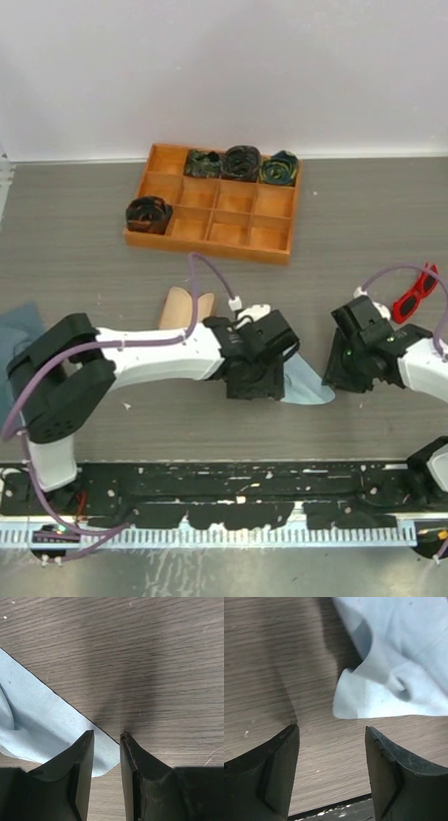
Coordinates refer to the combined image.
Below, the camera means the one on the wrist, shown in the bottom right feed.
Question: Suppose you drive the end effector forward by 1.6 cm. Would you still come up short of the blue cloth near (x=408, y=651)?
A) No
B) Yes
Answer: B

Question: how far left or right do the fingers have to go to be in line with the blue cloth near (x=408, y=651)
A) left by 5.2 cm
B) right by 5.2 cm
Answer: B

